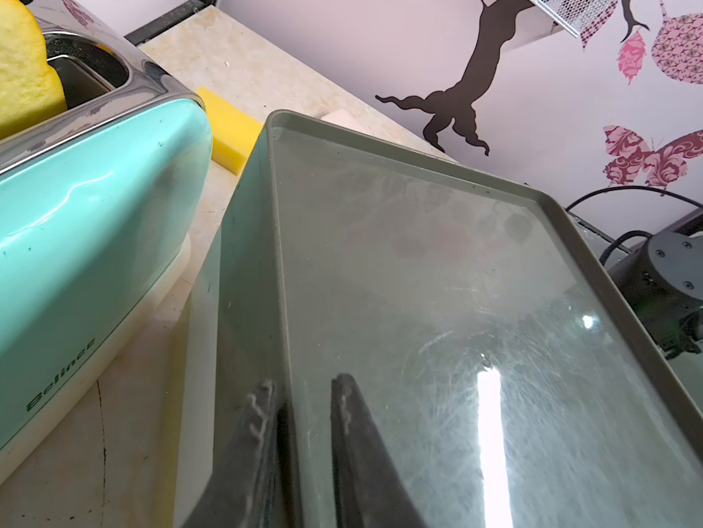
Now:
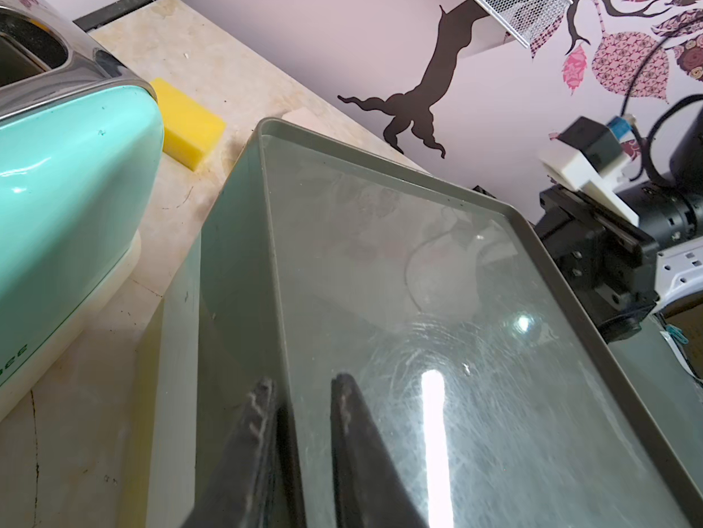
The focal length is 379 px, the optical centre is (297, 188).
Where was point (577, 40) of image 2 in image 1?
[634, 26]
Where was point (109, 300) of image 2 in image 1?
[164, 298]
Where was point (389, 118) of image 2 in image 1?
[428, 116]
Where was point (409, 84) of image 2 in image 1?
[450, 81]
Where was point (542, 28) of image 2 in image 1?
[594, 16]
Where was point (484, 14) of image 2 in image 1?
[528, 5]
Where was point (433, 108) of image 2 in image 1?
[475, 104]
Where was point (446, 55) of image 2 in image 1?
[488, 49]
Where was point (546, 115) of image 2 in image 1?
[600, 108]
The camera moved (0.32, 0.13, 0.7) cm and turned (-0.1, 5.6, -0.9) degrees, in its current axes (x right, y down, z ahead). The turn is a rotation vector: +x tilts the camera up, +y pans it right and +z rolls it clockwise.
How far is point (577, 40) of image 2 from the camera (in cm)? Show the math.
In image 1: (634, 26)
Lens distortion: small, but non-square pixels can throw off triangulation
Estimated depth ≈ 64.0 cm
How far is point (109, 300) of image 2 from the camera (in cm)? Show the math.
In image 1: (164, 298)
Lens distortion: small, but non-square pixels can throw off triangulation
Estimated depth ≈ 29.3 cm
